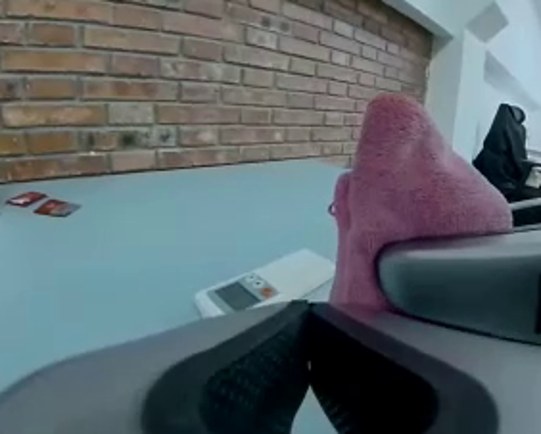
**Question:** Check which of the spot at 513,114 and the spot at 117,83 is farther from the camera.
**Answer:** the spot at 513,114

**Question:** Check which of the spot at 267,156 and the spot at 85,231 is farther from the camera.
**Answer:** the spot at 267,156

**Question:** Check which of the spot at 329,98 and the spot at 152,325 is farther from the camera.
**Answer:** the spot at 329,98

